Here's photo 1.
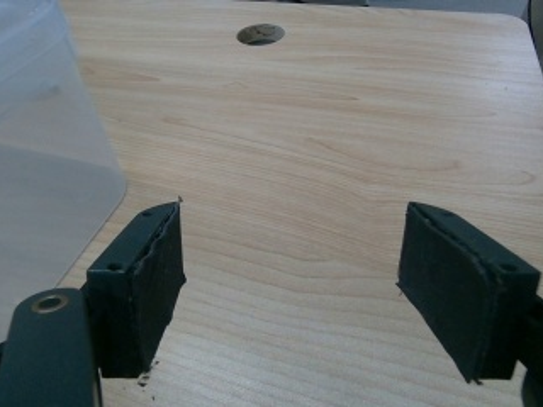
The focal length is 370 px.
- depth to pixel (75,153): 18.9 centimeters
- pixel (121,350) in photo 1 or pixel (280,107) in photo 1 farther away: pixel (280,107) in photo 1
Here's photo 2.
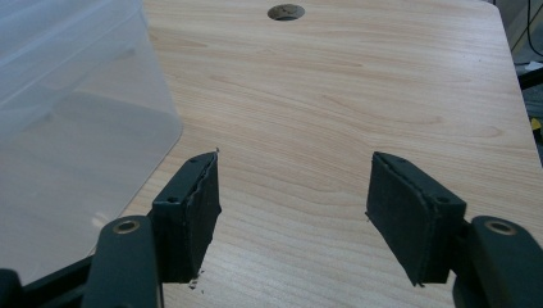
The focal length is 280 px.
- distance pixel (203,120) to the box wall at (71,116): 11.3 centimeters
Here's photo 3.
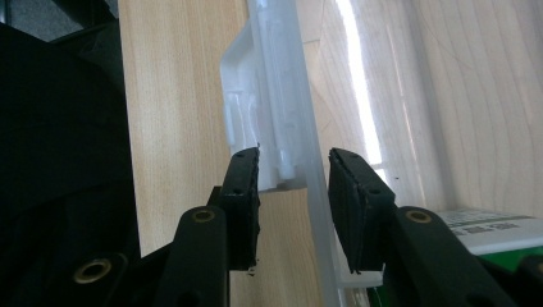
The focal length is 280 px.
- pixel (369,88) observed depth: 17.6 centimeters
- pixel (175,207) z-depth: 18.4 centimeters
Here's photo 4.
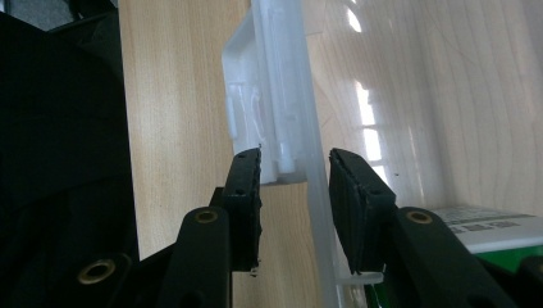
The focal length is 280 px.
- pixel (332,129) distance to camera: 17.4 centimeters
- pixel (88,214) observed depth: 21.1 centimeters
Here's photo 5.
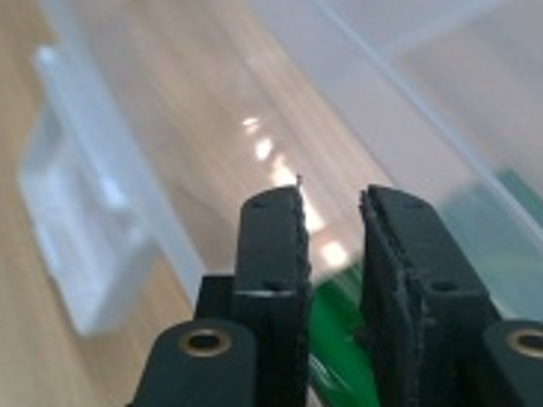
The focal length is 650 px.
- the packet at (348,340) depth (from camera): 15.2 centimeters
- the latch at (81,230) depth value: 19.1 centimeters
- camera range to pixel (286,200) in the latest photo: 11.6 centimeters
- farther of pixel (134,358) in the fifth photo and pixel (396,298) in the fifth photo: pixel (134,358) in the fifth photo
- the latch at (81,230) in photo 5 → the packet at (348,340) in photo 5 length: 8.7 centimeters
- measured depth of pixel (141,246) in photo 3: 18.4 centimeters
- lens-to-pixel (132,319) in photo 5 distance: 24.4 centimeters
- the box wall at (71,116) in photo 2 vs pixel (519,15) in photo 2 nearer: the box wall at (71,116) in photo 2
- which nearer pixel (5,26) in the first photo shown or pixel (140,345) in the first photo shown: pixel (140,345) in the first photo shown
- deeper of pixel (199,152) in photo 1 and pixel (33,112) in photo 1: pixel (199,152) in photo 1
